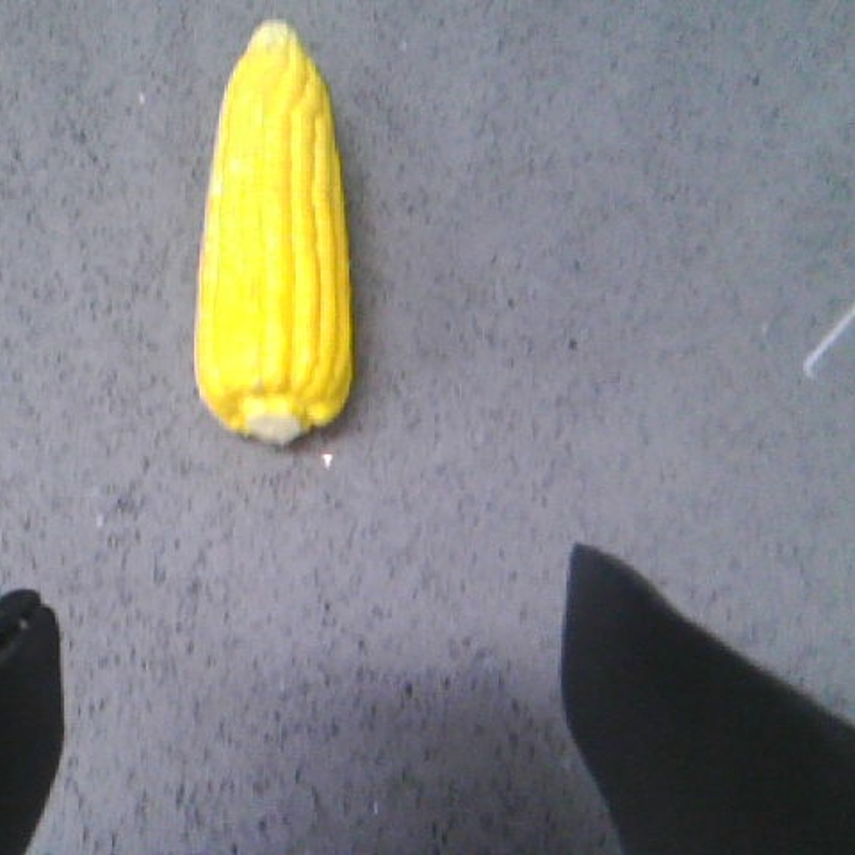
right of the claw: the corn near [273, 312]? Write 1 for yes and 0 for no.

0

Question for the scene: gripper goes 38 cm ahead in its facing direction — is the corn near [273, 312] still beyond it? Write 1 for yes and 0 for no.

0

